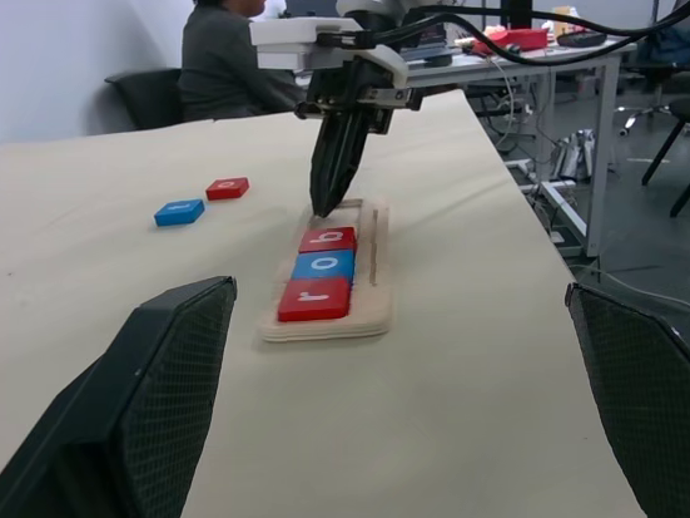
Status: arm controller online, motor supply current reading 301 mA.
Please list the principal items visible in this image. Letter blocks, wooden tray, robot grippers, table, seated person
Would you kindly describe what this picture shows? A robotic gripper reaches down to a wooden tray holding red and blue letter blocks on a pale table, with a seated person and a cluttered workbench in the background.
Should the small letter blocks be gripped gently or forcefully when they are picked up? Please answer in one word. Gently
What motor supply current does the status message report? 301 mA
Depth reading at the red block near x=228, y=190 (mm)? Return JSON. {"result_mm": 433}
